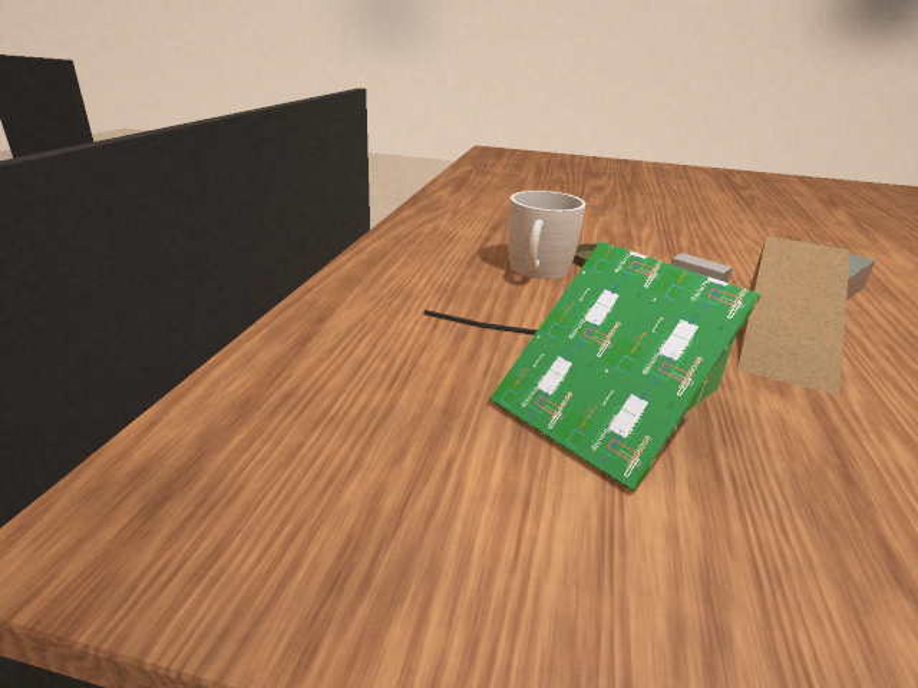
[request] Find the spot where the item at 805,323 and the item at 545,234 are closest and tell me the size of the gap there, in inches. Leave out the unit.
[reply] 7
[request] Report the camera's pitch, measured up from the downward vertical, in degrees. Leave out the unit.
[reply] 61
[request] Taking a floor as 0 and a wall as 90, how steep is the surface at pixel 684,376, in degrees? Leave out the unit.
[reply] 42
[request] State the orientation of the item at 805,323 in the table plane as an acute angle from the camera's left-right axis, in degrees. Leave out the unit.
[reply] 63
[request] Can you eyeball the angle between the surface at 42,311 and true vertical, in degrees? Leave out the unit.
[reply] 0
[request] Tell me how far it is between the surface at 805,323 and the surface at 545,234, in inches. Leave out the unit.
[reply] 10
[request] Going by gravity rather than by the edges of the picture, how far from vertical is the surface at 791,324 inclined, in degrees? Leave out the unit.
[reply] 68
